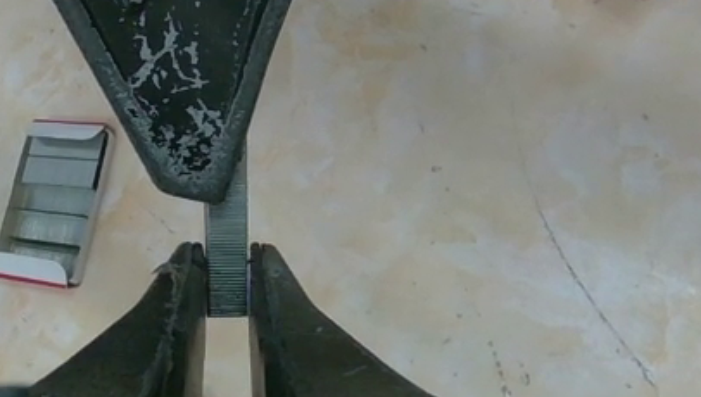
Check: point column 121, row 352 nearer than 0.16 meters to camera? yes
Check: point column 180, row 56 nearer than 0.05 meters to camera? no
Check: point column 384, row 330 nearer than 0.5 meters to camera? yes
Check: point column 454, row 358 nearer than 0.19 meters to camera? no
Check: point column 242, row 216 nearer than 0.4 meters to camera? yes
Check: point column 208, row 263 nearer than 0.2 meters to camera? yes
